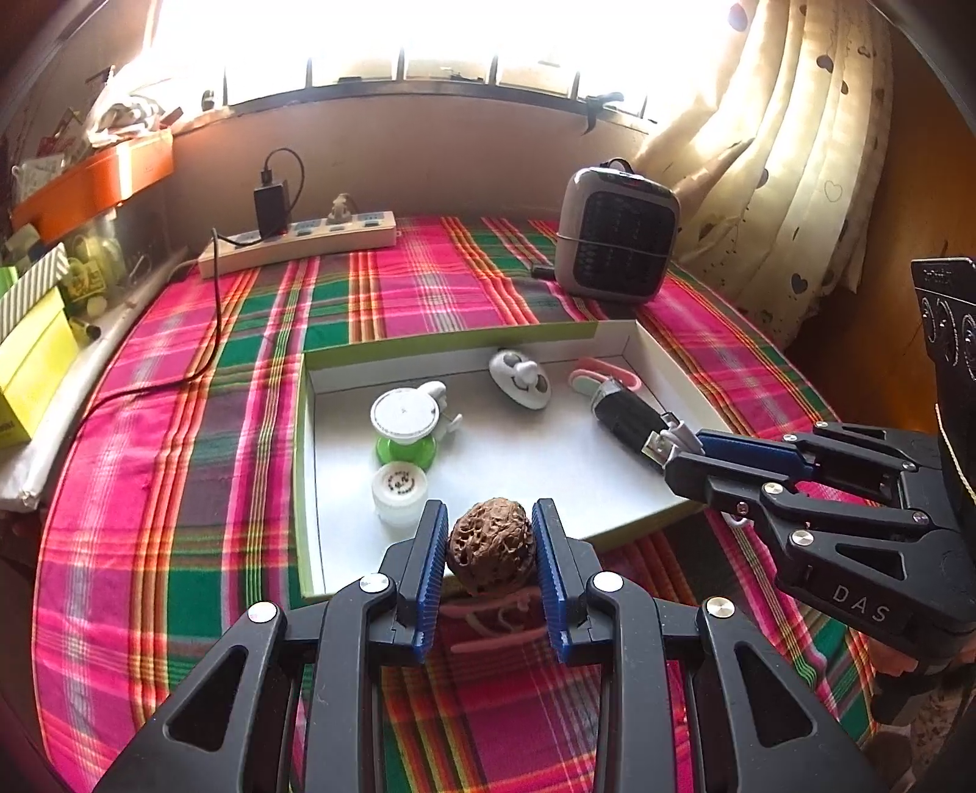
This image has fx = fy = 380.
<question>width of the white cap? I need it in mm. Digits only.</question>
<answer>25</answer>
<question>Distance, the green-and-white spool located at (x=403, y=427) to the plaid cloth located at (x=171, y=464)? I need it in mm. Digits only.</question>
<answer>161</answer>
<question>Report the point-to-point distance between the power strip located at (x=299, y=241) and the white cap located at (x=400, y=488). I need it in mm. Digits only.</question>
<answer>352</answer>
